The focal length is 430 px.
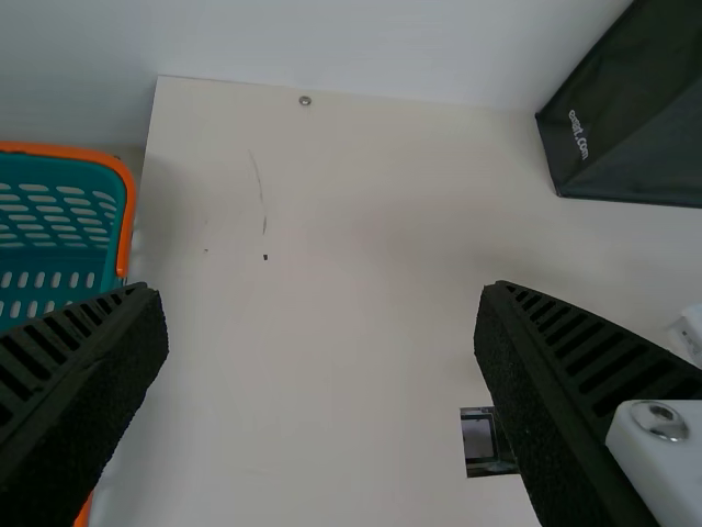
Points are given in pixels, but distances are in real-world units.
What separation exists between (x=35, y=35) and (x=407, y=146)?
40.2cm

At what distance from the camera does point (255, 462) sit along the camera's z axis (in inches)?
13.98

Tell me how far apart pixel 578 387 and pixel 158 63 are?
517 mm

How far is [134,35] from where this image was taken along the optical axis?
43.0cm

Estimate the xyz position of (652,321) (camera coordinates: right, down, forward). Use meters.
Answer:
(0.346, 0.074, 0.487)

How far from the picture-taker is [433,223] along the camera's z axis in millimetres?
478

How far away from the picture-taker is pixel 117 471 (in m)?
0.335

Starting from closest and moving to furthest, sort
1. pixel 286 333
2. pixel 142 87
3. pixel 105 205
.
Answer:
pixel 286 333 → pixel 105 205 → pixel 142 87

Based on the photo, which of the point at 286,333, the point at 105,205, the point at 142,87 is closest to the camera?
the point at 286,333

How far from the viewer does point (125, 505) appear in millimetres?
327

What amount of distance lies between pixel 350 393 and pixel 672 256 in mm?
444

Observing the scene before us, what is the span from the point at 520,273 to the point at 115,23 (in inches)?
19.36

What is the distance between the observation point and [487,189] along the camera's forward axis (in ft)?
1.676

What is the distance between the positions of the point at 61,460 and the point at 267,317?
1.091 feet

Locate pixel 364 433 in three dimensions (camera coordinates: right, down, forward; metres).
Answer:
(0.012, 0.157, 0.381)

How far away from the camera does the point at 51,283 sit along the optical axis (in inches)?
20.28

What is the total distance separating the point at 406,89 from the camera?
0.524 m

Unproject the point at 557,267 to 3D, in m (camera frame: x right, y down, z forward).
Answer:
(0.237, 0.012, 0.489)

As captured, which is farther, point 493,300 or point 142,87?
point 142,87

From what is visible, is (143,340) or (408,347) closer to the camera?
(143,340)

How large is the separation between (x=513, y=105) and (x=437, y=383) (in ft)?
1.243

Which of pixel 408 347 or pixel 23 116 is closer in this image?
pixel 408 347

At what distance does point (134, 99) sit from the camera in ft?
1.664
